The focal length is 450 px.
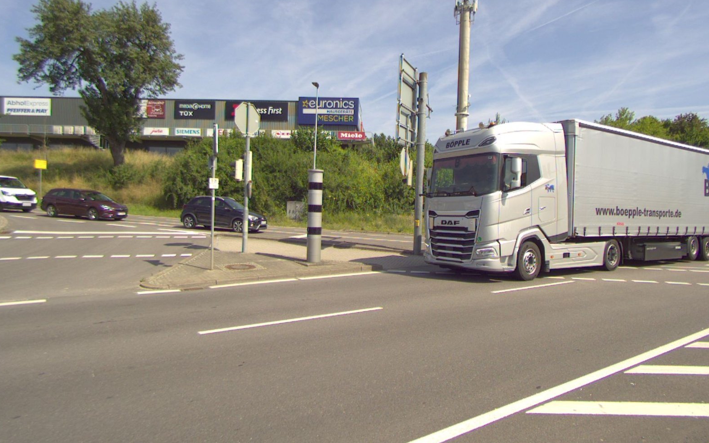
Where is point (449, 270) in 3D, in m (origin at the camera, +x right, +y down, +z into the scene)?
(2.48, 1.24, 11.69)

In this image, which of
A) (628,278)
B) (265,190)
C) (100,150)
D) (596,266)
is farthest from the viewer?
(100,150)

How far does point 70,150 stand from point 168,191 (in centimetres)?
2136

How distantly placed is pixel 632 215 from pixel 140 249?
49.8 feet

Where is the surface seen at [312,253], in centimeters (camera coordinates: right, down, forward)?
(-117, 86, 1241)

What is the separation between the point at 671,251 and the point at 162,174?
28273 millimetres

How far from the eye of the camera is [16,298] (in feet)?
25.2

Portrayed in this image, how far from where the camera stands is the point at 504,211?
10.6 meters

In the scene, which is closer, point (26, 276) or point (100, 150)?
point (26, 276)

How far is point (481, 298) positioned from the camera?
821cm

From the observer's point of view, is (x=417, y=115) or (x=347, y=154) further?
(x=347, y=154)

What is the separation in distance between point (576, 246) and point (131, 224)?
17606 mm

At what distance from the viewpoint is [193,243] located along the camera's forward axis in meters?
15.1

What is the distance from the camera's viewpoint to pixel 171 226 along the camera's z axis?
776 inches

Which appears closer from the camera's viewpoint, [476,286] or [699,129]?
[476,286]

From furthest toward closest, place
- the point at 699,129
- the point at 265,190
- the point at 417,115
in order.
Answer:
1. the point at 699,129
2. the point at 265,190
3. the point at 417,115

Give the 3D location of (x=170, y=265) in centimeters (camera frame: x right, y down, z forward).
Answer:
(-453, 104, 1093)

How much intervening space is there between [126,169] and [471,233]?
99.9ft

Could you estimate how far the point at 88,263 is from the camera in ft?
37.8

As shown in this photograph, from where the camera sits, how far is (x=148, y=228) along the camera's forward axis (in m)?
18.4

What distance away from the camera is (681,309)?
7458 mm

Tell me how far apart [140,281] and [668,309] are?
989cm

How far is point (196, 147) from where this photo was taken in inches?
1395
